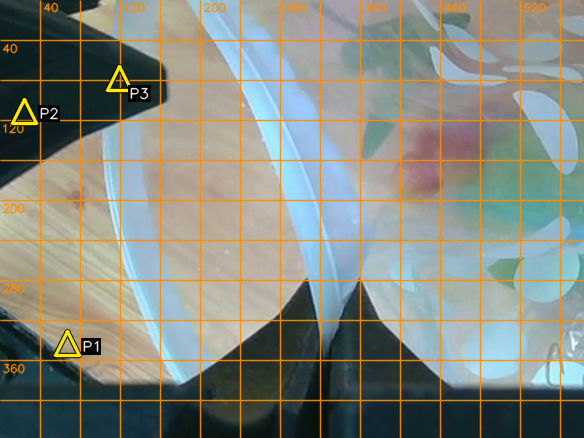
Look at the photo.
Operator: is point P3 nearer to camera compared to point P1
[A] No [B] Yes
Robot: [B]
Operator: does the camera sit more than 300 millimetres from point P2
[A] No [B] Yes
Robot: [A]
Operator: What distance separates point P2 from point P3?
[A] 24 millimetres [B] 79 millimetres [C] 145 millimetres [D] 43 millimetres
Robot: [A]
